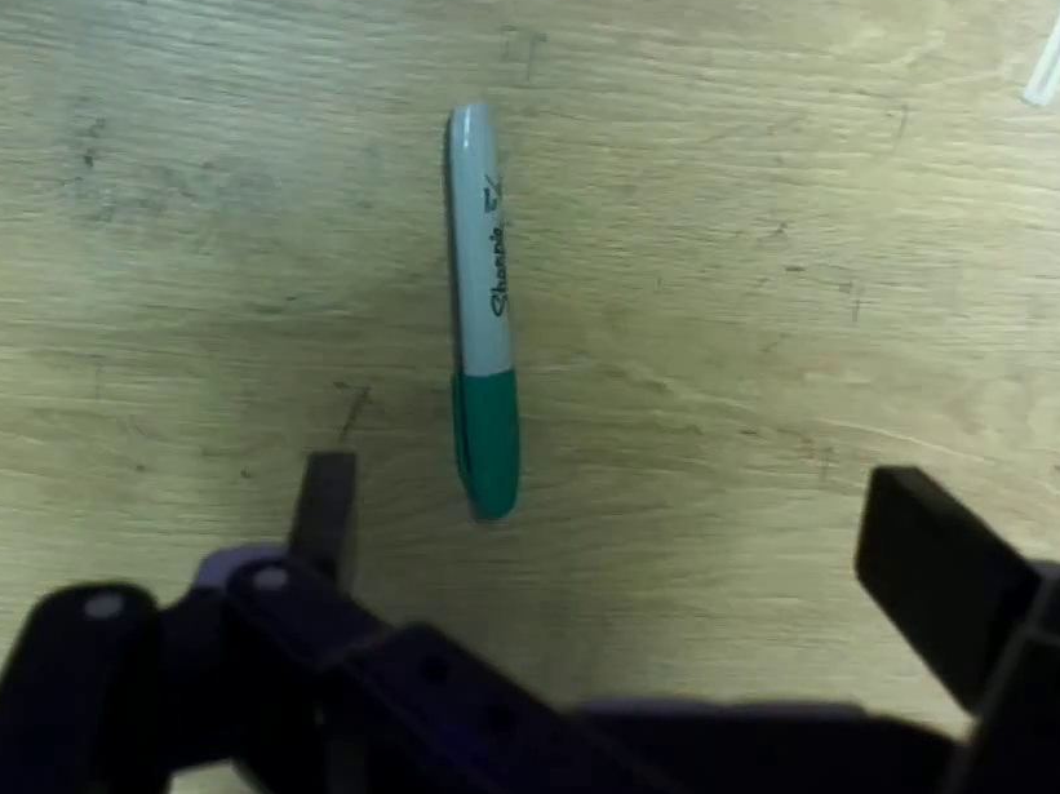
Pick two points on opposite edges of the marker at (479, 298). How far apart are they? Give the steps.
True span ≈ 13.9 cm
Opposite edges: (471, 103), (490, 520)
Span in pixels = √((490 - 471)² + (520 - 103)²) = 417 px
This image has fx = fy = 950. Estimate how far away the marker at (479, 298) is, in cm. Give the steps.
Distance = focal length × true span / span in pixels = 950 × 13.9 / 417 = 31.7 cm
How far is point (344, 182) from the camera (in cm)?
30.9
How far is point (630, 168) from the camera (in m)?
0.319
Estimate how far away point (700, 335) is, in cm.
33.8
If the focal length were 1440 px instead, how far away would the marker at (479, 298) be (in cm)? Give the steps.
Distance = focal length × true span / span in pixels = 1440 × 13.9 / 417 = 48.0 cm
